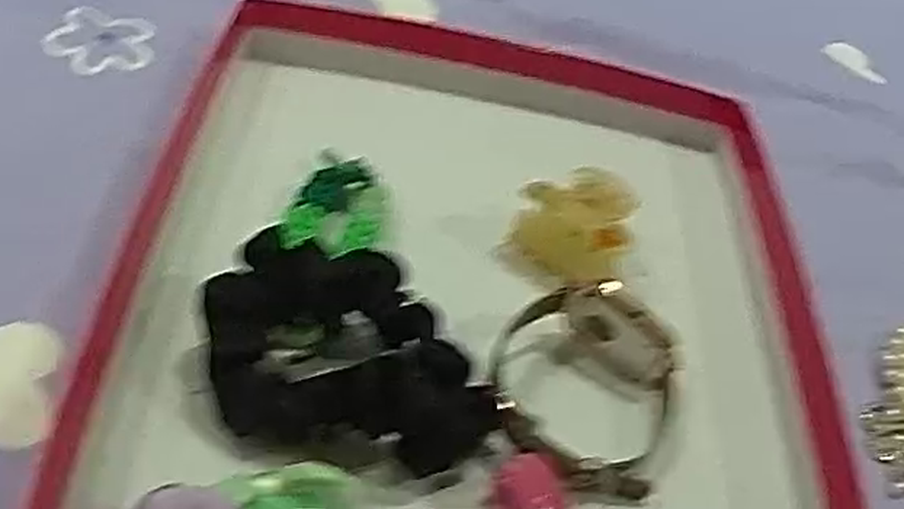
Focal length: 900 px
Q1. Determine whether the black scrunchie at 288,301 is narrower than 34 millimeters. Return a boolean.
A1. false

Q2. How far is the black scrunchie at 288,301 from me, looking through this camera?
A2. That's 242 millimeters.

